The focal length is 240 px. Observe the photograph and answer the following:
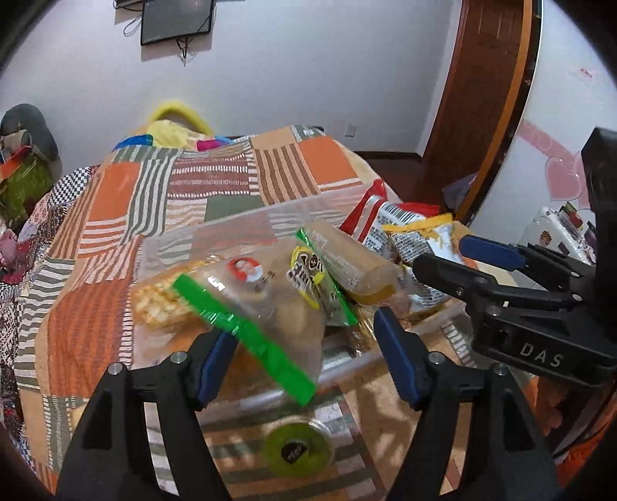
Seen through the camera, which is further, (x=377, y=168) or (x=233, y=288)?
(x=377, y=168)

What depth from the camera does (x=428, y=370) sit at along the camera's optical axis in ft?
0.225

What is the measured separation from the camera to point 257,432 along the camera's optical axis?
0.136 meters

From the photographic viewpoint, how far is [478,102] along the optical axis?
1.215 m

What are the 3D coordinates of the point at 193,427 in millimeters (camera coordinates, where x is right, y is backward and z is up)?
(-32, -45, -49)

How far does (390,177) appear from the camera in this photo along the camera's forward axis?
5.489 feet

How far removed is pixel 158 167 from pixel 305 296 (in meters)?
0.533

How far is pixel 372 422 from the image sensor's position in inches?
5.59

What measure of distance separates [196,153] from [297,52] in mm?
1055

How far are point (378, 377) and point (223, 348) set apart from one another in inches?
5.57

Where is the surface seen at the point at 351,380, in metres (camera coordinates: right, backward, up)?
(0.034, -0.170, -0.106)

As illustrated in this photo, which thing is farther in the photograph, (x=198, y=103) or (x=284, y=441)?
(x=198, y=103)

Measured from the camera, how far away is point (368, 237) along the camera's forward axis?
0.207 m

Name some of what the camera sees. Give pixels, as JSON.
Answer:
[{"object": "clear bin", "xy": [231, 235]}]

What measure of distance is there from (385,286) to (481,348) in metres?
0.075

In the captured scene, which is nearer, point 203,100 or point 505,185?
point 505,185

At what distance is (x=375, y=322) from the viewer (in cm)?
11.1

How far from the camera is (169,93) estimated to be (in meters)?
0.936
